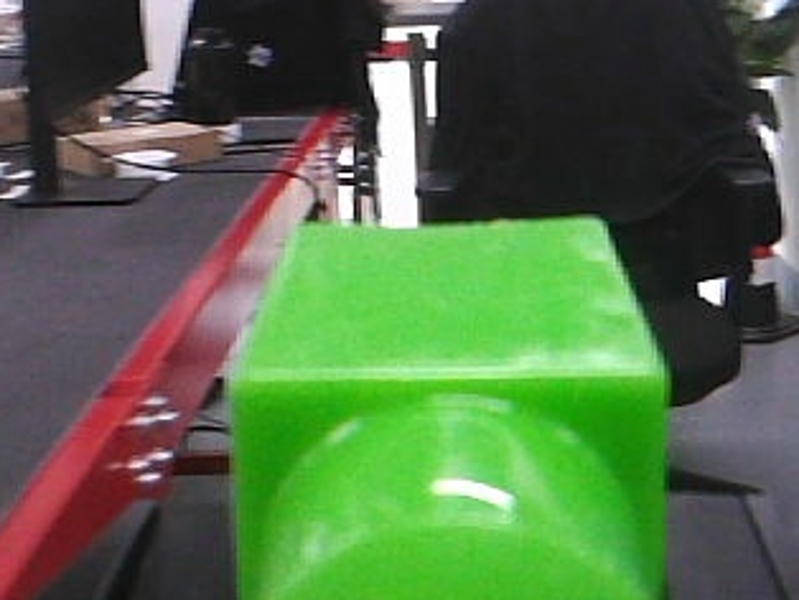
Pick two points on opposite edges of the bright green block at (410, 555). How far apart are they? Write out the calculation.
Physical span ≈ 3.0 cm
Endpoints: (237, 555), (665, 555)
Span in the image = 665 - 237 = 428 px
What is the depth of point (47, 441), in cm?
92.0
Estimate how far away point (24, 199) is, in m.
1.773
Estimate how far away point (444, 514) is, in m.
0.078
